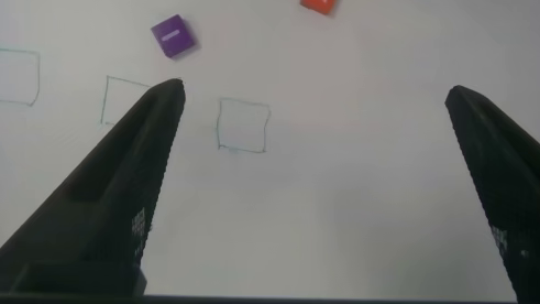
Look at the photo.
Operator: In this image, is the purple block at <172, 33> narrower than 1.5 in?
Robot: yes
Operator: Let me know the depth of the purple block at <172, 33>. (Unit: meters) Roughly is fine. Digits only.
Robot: 0.34
